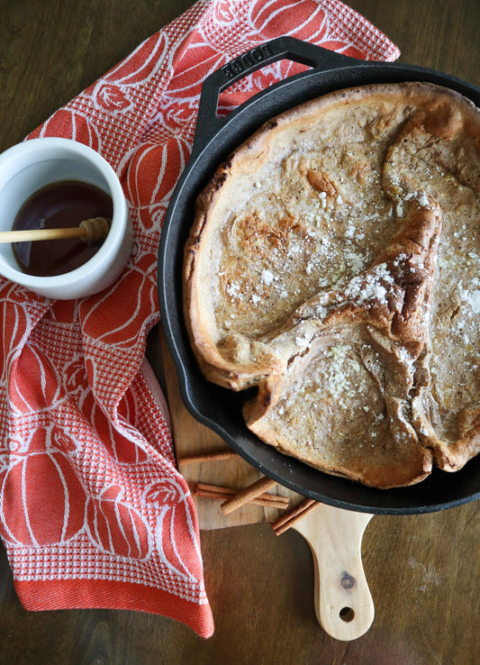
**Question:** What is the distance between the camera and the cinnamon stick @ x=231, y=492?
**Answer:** Close to 0.664 metres.

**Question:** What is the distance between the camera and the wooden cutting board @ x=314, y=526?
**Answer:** Close to 0.679 metres.

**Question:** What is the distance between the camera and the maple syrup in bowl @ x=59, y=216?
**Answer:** Close to 0.666 metres.

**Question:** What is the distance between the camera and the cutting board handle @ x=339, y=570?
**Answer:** Close to 0.687 metres.

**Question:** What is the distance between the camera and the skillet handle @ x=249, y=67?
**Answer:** Close to 0.607 metres.

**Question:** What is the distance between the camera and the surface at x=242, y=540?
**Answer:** Close to 0.705 metres.

